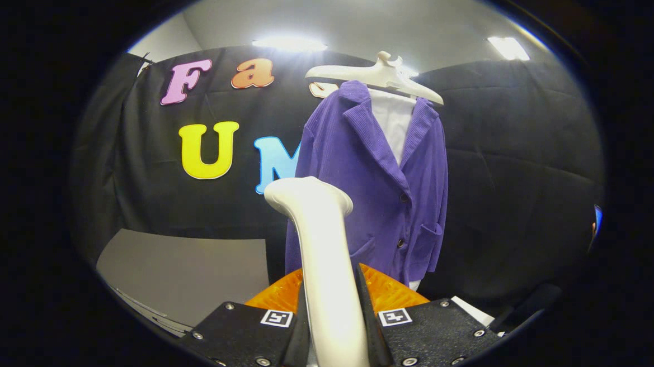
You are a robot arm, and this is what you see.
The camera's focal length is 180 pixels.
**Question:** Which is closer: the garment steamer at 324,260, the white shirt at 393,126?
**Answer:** garment steamer

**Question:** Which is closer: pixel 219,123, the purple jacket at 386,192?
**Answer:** purple jacket at 386,192

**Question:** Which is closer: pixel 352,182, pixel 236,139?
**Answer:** pixel 352,182

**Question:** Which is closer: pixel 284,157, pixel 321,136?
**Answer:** pixel 321,136

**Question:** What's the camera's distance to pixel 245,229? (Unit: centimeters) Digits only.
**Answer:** 89.3

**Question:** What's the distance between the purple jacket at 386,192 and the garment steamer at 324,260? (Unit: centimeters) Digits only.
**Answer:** 29.1

